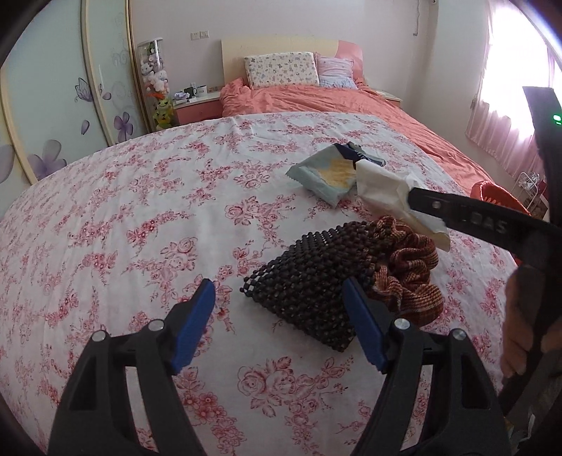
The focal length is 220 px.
nearer to lens (the dark beaded mat seen at (309, 281) / the flowered tablecloth seen at (148, 218)): the dark beaded mat
farther from camera (the tissue seen at (386, 189) vs the red-brown scrunchie seen at (407, 267)): the tissue
measured depth of the surface at (447, 197): 11 cm
Distance (the dark beaded mat seen at (309, 281), the tissue seen at (386, 189)): 12 cm
the surface at (289, 318) observed depth: 13 cm
the surface at (447, 197) to the red-brown scrunchie seen at (407, 267) straight line: 6 cm
